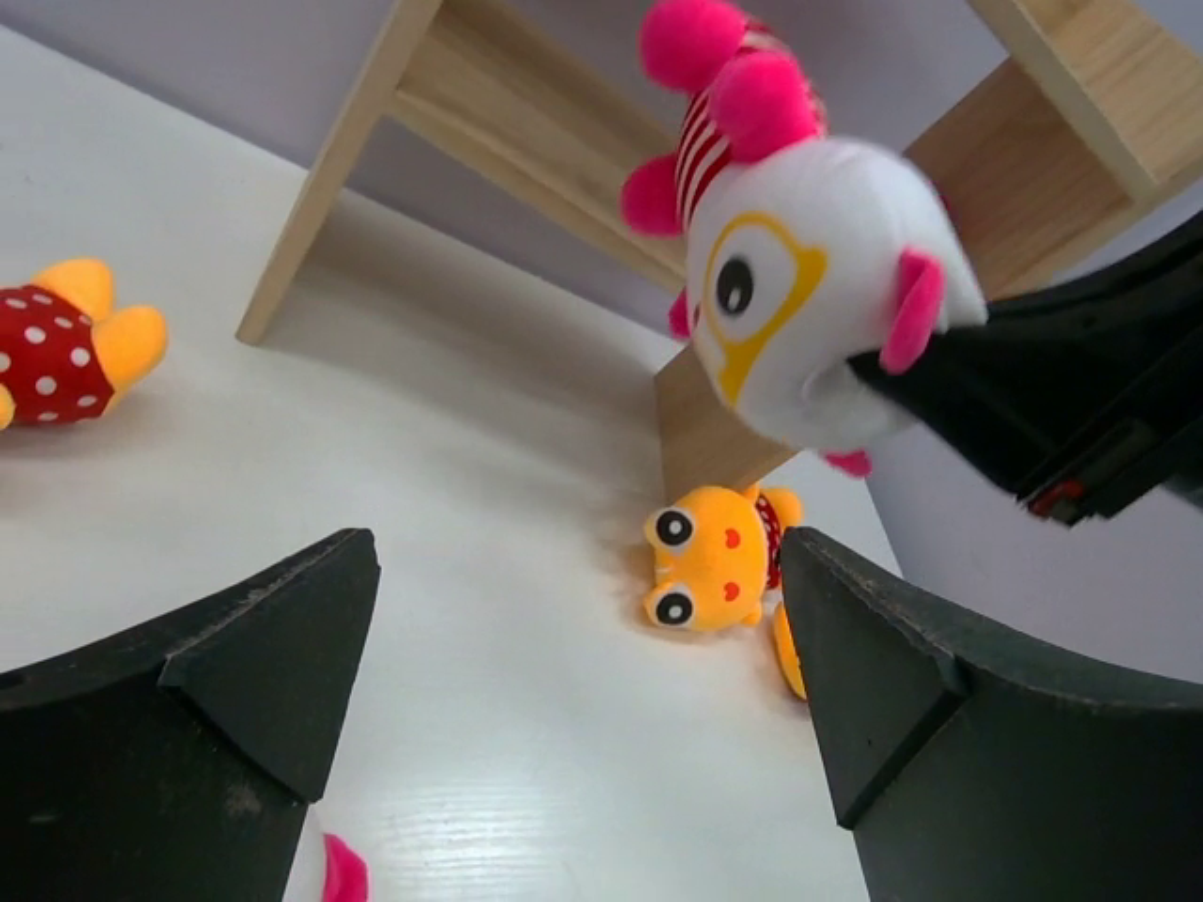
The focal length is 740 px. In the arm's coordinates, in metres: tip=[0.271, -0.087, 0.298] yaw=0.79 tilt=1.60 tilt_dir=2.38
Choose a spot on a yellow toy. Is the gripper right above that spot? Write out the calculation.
Yellow toy: pixel (717, 544)
Where the gripper would land: (196, 847)
Offset right in the picture ~ 0.277 m
Offset up in the picture ~ 0.236 m
Picture right, in the arm's axes = (cos(yaw), sin(yaw)) = (cos(0.79), sin(0.79)) = (0.704, 0.710)
Picture up, in the arm's axes = (-sin(yaw), cos(yaw)) = (-0.710, 0.704)
Move = offset right * picture right + offset up * picture up = 0.277 * (0.704, 0.710) + 0.236 * (-0.710, 0.704) = (0.027, 0.363) m
Goal = tip + move = (0.271, -0.087) + (0.027, 0.363) = (0.298, 0.276) m
Distance to move = sqrt(0.027**2 + 0.363**2) = 0.364 m
Lined up (within 0.02 m)? 0.364 >= 0.02, so no
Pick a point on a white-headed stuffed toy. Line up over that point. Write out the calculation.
White-headed stuffed toy: pixel (824, 258)
Where the gripper would land: (196, 847)
Offset right in the picture ~ 0.068 m
Offset up in the picture ~ 0.118 m
Picture right, in the arm's axes = (cos(yaw), sin(yaw)) = (cos(0.79), sin(0.79)) = (0.704, 0.710)
Picture up, in the arm's axes = (-sin(yaw), cos(yaw)) = (-0.710, 0.704)
Move = offset right * picture right + offset up * picture up = 0.068 * (0.704, 0.710) + 0.118 * (-0.710, 0.704) = (-0.036, 0.131) m
Goal = tip + move = (0.271, -0.087) + (-0.036, 0.131) = (0.235, 0.044) m
Distance to move = sqrt((-0.036)**2 + 0.131**2) = 0.136 m
Lined up to begin with (within 0.02 m)? 0.136 >= 0.02, so no
